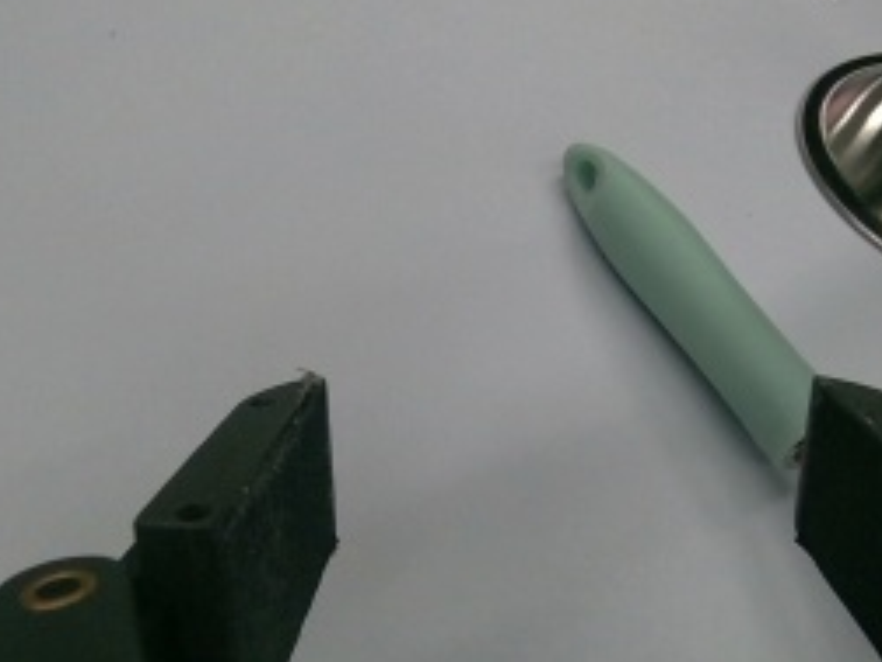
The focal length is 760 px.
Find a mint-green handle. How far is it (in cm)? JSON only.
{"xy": [691, 309], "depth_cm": 20.5}
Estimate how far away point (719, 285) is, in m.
0.204
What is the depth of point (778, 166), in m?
0.273
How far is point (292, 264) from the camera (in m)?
0.224
